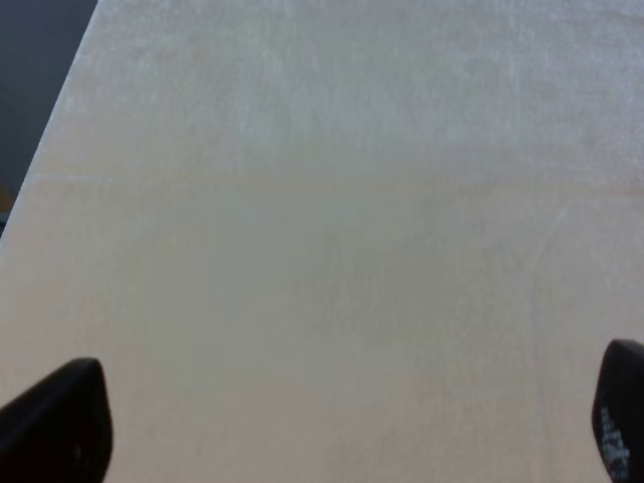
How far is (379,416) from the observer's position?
0.339 meters

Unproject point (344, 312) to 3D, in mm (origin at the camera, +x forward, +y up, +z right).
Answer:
(381, -47, 15)

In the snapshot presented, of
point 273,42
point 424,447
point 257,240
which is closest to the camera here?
point 424,447

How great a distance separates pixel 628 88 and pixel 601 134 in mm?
59

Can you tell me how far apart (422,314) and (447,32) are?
0.275 m

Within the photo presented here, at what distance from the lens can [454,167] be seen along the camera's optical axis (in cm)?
44.5

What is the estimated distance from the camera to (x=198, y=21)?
551 millimetres

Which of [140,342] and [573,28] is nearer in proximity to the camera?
[140,342]

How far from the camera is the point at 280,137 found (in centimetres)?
46.8

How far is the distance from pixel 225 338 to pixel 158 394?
5.0 cm

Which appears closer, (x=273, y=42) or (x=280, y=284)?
(x=280, y=284)

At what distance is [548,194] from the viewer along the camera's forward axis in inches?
16.79

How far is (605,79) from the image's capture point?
1.600 ft

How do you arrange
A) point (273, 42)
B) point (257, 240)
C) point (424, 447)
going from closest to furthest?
point (424, 447) < point (257, 240) < point (273, 42)

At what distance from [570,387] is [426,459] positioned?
91 millimetres

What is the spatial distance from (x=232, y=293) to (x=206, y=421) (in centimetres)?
8.4

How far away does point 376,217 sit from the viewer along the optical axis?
424 millimetres

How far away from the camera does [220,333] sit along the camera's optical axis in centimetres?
37.5

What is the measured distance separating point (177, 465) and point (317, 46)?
354mm

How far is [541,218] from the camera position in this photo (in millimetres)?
415

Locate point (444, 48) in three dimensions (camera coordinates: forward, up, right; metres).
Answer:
(0.519, 0.159, 0.104)

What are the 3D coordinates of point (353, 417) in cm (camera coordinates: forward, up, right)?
(33.9, -9.9, 1.8)
